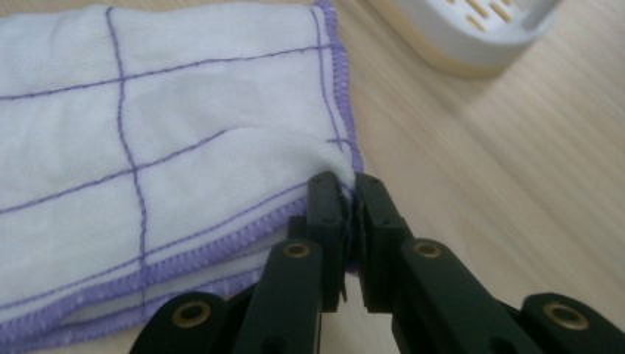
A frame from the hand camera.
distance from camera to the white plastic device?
14.1 centimetres.

